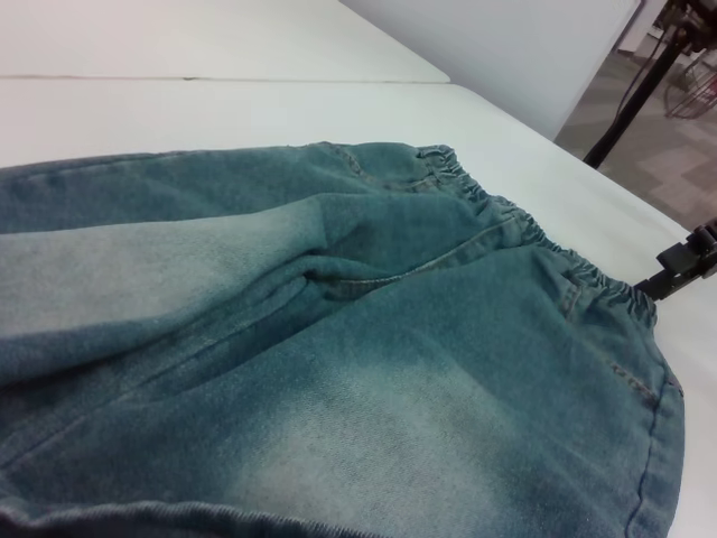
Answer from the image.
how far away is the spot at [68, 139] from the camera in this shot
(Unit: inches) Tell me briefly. It's 16.0 in away.
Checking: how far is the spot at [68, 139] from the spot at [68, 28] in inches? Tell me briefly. I get 7.0 in.
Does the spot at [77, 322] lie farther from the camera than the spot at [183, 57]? no
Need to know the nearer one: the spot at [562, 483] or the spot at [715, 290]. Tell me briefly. Looks like the spot at [562, 483].
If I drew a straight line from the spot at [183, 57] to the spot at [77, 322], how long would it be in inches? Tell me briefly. I get 15.0 in.
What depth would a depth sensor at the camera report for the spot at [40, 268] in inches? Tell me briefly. It's 11.1 in away.
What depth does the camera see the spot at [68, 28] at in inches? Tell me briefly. Depth: 21.0 in.
